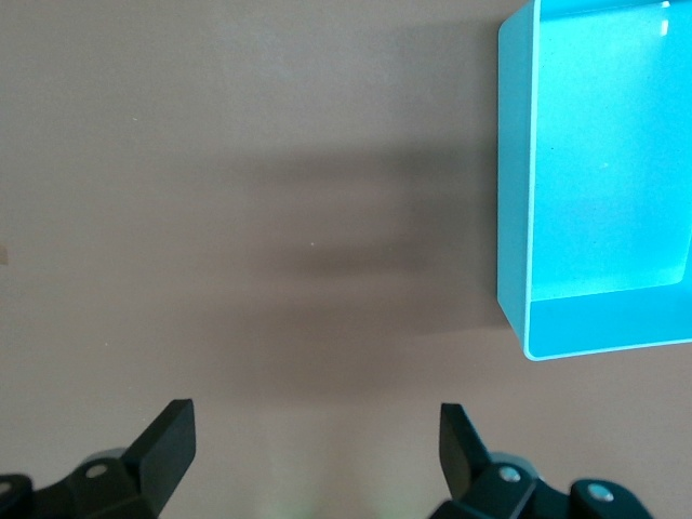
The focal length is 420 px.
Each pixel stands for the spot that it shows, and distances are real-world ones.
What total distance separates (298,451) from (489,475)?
0.518 meters

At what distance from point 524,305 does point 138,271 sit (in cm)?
41.1

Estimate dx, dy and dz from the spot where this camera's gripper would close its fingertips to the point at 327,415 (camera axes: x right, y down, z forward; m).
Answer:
(-0.018, 0.143, 0.384)

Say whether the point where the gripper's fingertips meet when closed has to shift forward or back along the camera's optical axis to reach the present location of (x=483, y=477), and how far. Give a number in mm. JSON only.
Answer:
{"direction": "back", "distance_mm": 59}

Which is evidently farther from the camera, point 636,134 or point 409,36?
point 636,134

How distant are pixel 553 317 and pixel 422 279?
14.9 cm

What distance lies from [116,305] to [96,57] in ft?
0.862

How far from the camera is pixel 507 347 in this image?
0.518 m

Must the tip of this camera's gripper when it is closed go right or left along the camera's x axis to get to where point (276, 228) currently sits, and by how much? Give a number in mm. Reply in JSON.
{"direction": "left", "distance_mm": 68}

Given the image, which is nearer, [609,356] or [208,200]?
[208,200]

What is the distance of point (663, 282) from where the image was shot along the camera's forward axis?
48.6 centimetres

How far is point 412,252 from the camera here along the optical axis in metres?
0.470

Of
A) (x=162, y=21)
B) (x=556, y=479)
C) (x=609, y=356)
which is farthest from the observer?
(x=556, y=479)

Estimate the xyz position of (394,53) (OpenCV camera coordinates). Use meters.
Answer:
(0.043, -0.198, 0.396)

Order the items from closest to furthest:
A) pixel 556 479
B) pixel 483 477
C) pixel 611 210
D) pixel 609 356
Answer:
pixel 483 477, pixel 611 210, pixel 609 356, pixel 556 479

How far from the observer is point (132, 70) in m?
0.396

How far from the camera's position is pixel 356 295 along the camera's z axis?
0.487 metres

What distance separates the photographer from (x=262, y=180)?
0.436 m

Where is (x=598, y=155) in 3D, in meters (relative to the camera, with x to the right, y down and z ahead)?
(0.261, -0.111, 0.433)

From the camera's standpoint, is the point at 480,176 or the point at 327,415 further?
the point at 327,415

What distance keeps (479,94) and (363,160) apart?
13.1cm

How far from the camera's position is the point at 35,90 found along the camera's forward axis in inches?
15.76

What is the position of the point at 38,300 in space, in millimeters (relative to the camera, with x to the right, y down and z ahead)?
(-359, 45, 480)

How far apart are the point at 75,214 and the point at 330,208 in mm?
274

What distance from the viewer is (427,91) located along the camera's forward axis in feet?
1.344

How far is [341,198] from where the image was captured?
44.6 cm

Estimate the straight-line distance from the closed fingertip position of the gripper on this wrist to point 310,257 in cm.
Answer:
31.3
